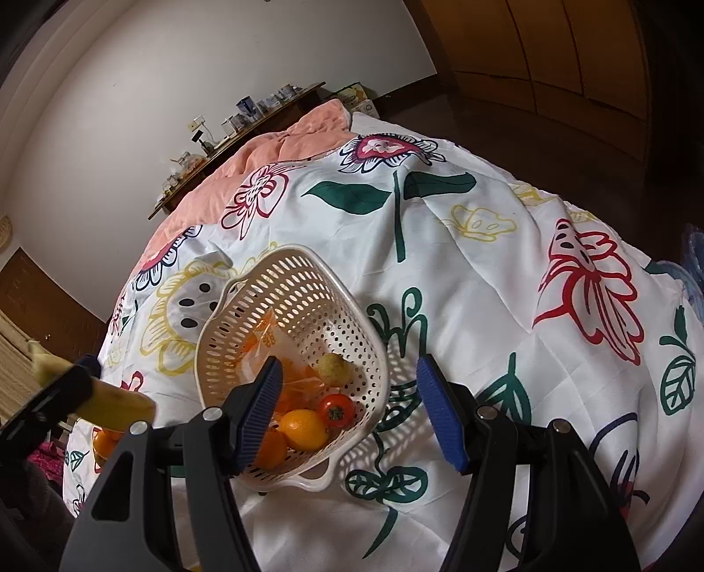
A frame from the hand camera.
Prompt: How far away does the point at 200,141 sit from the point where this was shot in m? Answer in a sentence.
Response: It's roughly 2.02 meters from the lens.

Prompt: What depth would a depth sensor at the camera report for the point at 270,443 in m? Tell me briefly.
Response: About 0.17 meters.

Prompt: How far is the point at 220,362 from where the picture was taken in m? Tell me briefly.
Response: Around 0.23 meters.

